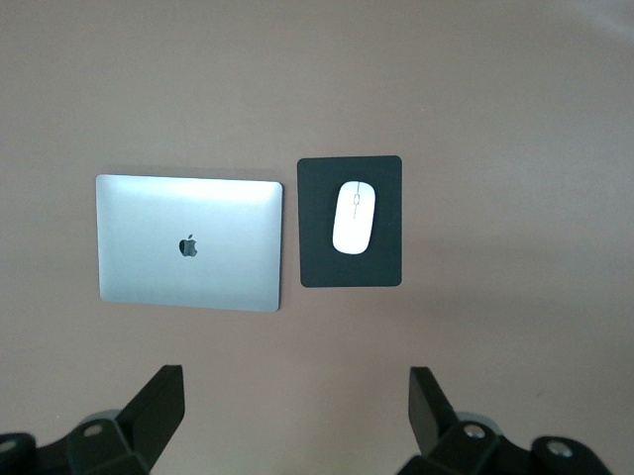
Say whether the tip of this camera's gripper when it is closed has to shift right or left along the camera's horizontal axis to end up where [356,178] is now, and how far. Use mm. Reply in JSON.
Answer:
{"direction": "right", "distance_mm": 67}

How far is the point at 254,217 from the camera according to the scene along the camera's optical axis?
60.9 cm

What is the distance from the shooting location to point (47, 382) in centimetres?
67.6

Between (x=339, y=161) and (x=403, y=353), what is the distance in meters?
0.333

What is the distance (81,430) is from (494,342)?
643 mm

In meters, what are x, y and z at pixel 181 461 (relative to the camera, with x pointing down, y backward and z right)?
(0.396, -0.685, -0.249)

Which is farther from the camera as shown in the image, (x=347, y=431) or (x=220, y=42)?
(x=347, y=431)

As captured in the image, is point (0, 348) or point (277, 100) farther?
point (0, 348)

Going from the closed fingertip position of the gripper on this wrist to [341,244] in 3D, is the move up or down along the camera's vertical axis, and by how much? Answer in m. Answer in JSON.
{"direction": "up", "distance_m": 0.057}

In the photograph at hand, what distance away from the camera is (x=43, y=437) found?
69.0cm

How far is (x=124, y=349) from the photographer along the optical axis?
0.661 meters

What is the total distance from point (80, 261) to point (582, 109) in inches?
32.98

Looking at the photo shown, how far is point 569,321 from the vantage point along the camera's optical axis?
0.618 meters

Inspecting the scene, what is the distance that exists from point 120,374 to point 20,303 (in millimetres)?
211

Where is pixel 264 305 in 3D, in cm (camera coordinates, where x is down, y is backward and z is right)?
(10.4, -62.9, -9.0)

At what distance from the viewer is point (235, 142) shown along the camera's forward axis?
0.605 m

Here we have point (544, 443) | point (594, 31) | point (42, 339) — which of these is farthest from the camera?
point (42, 339)

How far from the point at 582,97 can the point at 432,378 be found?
62.2 centimetres

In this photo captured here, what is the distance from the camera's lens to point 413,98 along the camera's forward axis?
58.4cm

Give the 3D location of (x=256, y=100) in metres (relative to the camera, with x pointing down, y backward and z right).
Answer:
(-0.220, -0.595, -0.100)

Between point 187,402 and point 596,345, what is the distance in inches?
27.33

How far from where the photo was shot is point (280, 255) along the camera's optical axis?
61.7 cm

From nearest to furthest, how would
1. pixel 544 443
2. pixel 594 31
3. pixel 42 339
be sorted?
pixel 544 443
pixel 594 31
pixel 42 339

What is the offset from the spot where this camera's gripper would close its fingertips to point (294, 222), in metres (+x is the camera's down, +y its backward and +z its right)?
(-0.094, -0.453, -0.030)

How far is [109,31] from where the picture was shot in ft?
1.944

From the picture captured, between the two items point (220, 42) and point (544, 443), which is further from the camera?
point (220, 42)

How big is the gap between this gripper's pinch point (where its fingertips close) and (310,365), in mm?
506
